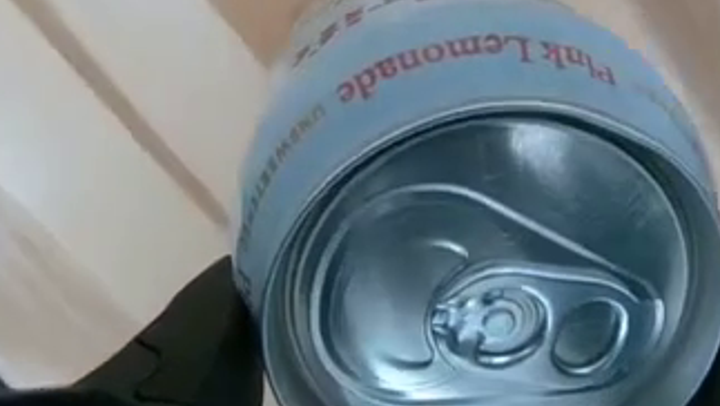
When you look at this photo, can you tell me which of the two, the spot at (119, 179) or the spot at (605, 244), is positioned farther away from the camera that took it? The spot at (119, 179).
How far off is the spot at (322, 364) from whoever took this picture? 0.09 meters.
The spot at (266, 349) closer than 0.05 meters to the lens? No.
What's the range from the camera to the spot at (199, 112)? 0.20 meters.
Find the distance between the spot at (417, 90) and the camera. 0.08 meters.
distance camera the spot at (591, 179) 0.08 meters.
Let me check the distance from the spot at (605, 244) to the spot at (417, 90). 0.03 meters.
